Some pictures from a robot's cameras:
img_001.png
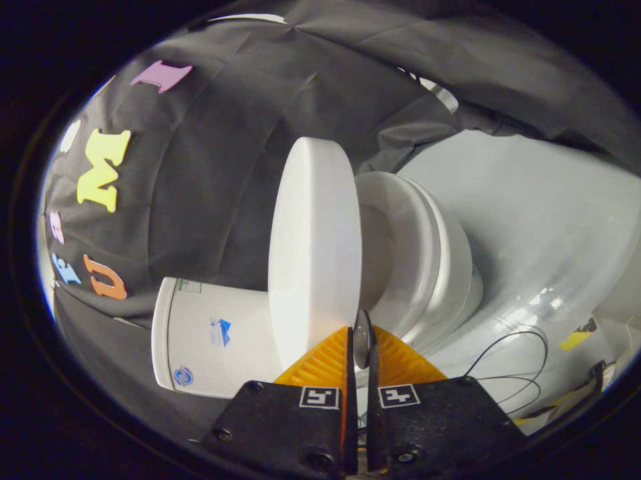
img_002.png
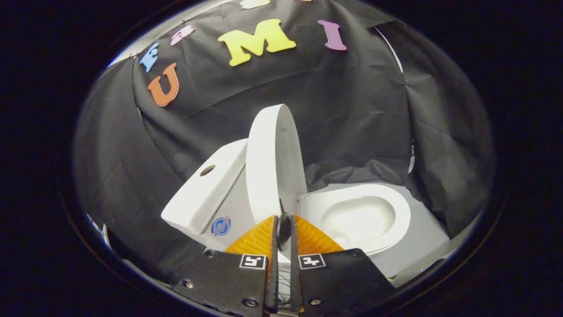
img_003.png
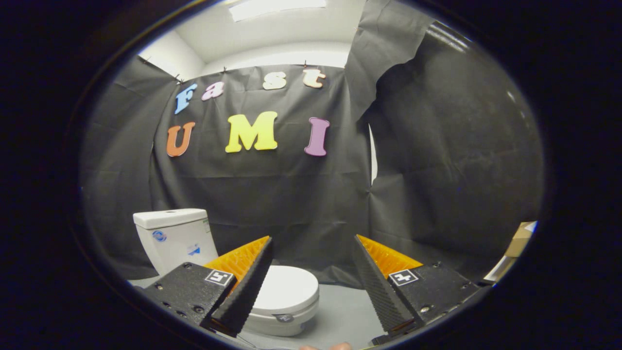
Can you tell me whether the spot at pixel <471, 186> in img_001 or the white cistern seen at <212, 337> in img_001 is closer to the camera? white cistern seen at <212, 337> in img_001
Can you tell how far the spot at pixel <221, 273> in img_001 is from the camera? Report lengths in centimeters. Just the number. 110.2
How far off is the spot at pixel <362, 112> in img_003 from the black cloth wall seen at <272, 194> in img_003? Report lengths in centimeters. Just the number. 87.5
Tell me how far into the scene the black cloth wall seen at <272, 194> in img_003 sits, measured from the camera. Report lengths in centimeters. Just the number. 107.6
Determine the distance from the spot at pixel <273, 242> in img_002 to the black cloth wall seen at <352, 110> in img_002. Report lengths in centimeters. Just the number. 101.6
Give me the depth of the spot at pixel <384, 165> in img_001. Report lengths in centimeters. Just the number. 95.8
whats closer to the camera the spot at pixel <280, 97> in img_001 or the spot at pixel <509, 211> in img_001 spot at pixel <509, 211> in img_001
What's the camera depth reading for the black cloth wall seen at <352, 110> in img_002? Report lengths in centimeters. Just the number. 85.4
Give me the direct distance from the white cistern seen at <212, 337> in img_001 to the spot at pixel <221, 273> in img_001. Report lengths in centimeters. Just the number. 75.6
